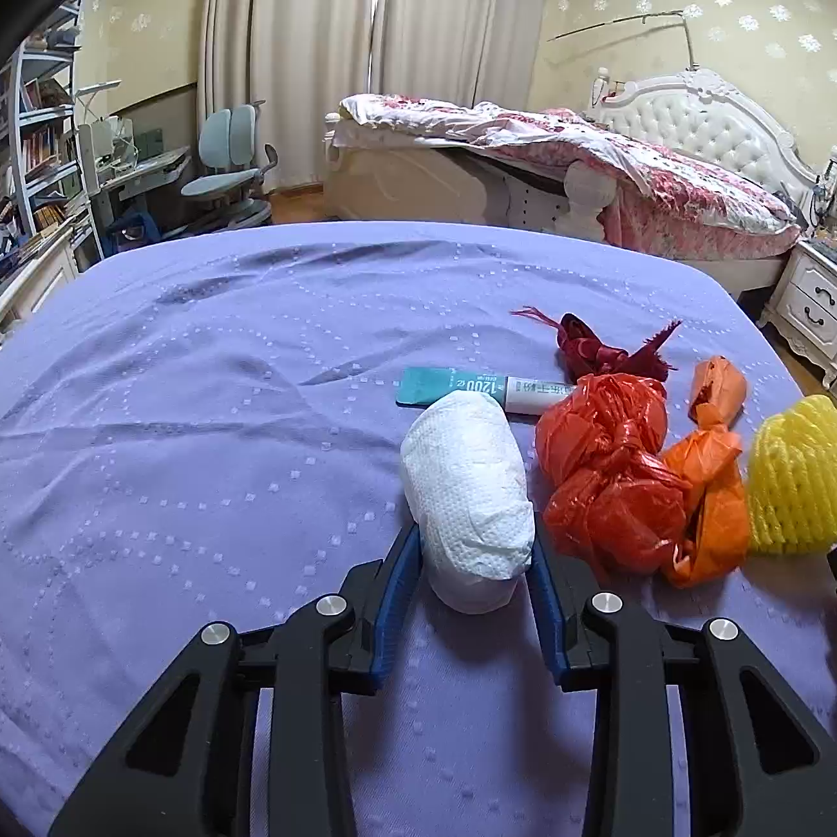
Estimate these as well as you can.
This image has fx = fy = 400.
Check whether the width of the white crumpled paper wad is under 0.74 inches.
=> no
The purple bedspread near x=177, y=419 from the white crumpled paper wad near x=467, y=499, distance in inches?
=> 6.0 inches
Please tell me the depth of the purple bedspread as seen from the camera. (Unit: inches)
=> 6.1 inches
